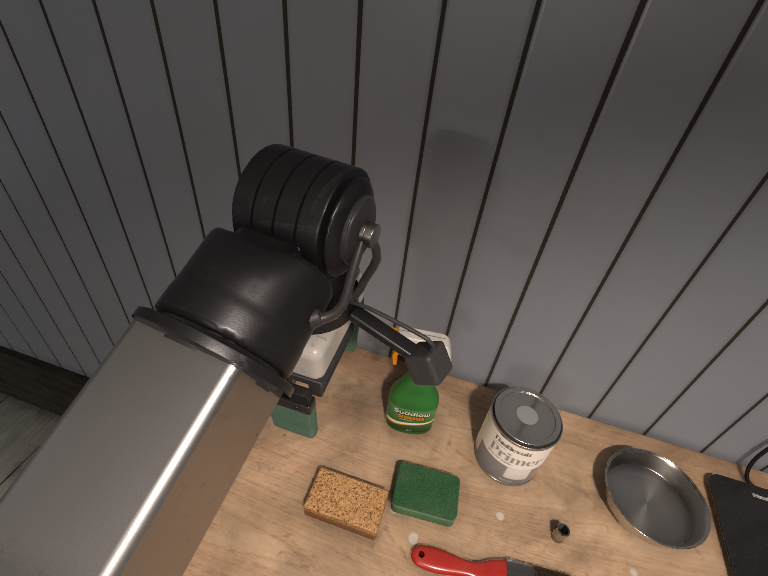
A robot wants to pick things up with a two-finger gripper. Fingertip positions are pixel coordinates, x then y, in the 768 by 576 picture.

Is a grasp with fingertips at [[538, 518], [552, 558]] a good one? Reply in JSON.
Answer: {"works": false, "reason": "slips"}

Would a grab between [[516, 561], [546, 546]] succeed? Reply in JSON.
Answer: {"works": false, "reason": "misses"}

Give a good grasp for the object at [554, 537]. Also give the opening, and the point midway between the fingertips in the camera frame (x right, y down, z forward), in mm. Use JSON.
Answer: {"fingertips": [[547, 523], [569, 548]], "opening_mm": 40, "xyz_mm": [255, 363, 627]}

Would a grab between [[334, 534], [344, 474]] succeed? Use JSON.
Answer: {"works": true}

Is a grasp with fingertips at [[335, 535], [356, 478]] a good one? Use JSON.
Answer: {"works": true}

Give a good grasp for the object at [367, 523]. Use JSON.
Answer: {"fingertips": [[317, 529], [333, 469]]}

